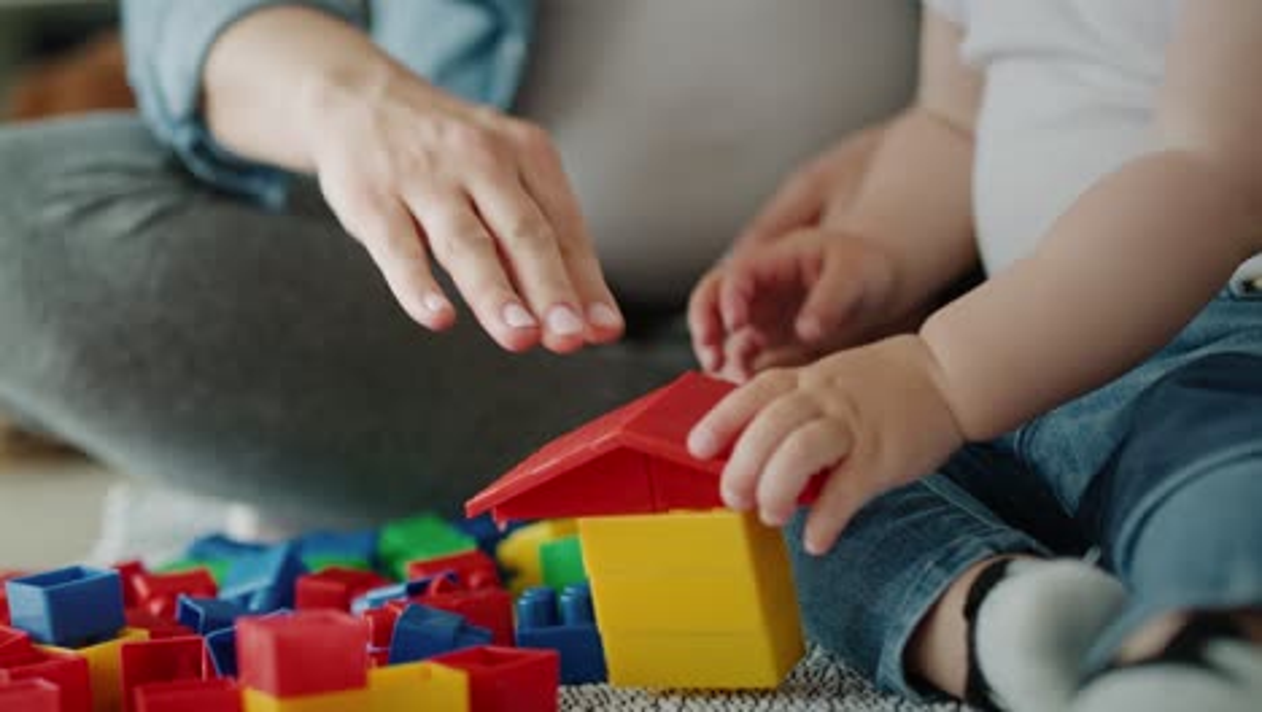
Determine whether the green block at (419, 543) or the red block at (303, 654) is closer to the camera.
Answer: red block
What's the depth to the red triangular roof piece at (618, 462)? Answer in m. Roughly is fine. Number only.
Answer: 0.92
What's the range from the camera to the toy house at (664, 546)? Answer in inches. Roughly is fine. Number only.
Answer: 36
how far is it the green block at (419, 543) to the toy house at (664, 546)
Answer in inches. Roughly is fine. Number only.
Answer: 13
